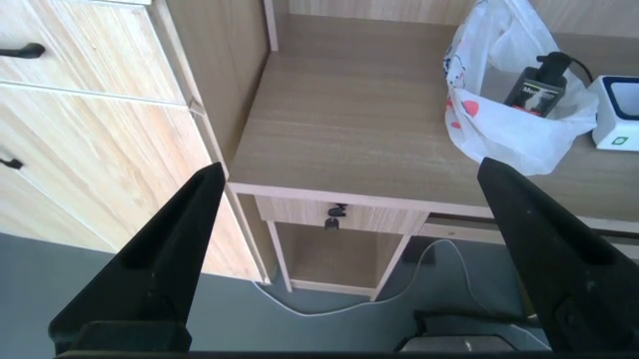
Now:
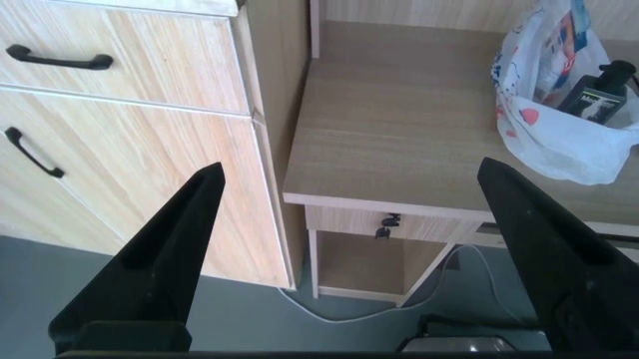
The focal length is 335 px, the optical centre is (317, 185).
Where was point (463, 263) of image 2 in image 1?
[439, 258]
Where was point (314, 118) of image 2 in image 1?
[266, 109]
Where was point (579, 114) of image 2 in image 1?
[523, 105]
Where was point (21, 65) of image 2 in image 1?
out of view
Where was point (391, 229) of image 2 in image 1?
[339, 220]
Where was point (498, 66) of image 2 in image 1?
[448, 58]
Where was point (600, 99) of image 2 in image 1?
[540, 90]
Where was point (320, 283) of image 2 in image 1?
[292, 276]
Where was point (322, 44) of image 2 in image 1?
[283, 37]
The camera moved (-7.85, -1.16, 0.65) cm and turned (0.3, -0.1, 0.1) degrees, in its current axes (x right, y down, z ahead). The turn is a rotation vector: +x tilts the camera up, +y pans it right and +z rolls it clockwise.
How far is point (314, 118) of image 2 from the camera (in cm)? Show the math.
In image 1: (266, 109)
Lens distortion: small
With the camera's turn undone = (266, 109) rotated by (-0.3, 0.1, -0.1) degrees = (267, 111)
Parallax in x = 267 − 314 = -47 px
Pixels from centre = 267 − 317 = -50 px
Depth = (focal length × move right − pixels from centre × move ahead) ÷ parallax = (335 × (-7.85) − (-50) × 0.65) ÷ (-47) = (-2629.75 − (-32.5)) ÷ (-47) = -2597.25 ÷ (-47) = 55.3 cm
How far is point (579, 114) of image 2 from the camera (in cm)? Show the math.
In image 1: (523, 105)
Lens distortion: small
With the camera's turn undone = (523, 105) rotated by (-0.3, 0.1, -0.1) degrees = (523, 106)
Parallax in x = 523 − 579 = -56 px
Pixels from centre = 523 − 317 = 206 px
Depth = (focal length × move right − pixels from centre × move ahead) ÷ parallax = (335 × (-7.85) − 206 × 0.65) ÷ (-56) = (-2629.75 − 133.9) ÷ (-56) = -2763.65 ÷ (-56) = 49.4 cm
